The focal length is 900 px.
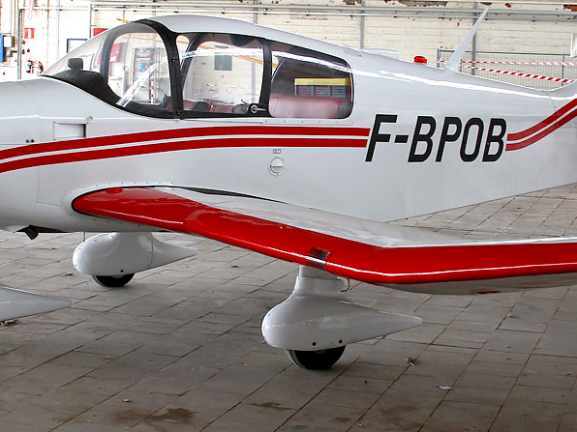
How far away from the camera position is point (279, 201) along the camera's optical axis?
600 centimetres

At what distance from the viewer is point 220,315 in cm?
674

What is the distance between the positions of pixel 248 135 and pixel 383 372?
1.73 m

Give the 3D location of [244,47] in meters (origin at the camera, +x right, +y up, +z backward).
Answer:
(-0.29, 1.10, -5.84)

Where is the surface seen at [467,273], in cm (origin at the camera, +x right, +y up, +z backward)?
(75, -24, -377)

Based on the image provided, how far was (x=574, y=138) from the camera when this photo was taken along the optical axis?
22.8 ft

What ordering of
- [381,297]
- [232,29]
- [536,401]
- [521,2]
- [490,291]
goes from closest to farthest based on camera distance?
[490,291]
[536,401]
[232,29]
[381,297]
[521,2]

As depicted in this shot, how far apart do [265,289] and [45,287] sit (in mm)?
1786

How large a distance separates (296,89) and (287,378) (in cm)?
189

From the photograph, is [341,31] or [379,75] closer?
[379,75]

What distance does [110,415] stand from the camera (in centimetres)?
468

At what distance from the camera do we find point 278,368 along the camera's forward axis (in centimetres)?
549

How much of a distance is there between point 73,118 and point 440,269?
272 cm

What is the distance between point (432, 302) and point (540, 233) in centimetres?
416

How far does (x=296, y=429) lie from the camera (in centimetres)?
453

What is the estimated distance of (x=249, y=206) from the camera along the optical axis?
5.43 m

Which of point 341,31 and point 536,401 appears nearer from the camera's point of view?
point 536,401

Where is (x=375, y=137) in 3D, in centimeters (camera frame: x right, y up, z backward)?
(60, 54, -619)

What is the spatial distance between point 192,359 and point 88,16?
20.5 metres

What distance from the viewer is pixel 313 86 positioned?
5996 millimetres

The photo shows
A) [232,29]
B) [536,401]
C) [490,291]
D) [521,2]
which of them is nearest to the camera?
[490,291]

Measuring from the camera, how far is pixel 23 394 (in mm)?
4951

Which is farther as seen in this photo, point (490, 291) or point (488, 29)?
point (488, 29)
